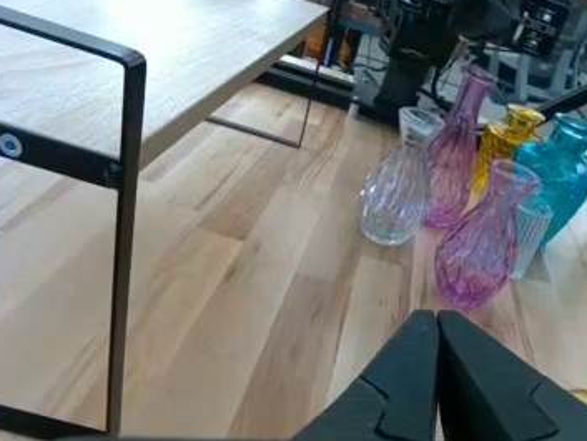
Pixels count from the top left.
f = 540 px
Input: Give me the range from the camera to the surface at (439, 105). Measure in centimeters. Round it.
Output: around 74 centimeters
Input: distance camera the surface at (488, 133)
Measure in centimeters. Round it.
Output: around 59 centimeters
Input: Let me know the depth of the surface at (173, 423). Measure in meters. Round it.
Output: around 0.27 meters
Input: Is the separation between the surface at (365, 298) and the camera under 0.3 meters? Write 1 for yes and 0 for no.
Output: 0
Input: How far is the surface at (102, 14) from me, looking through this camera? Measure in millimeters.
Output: around 324 millimeters
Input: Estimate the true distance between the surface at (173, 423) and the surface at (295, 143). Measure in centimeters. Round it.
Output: around 39 centimeters
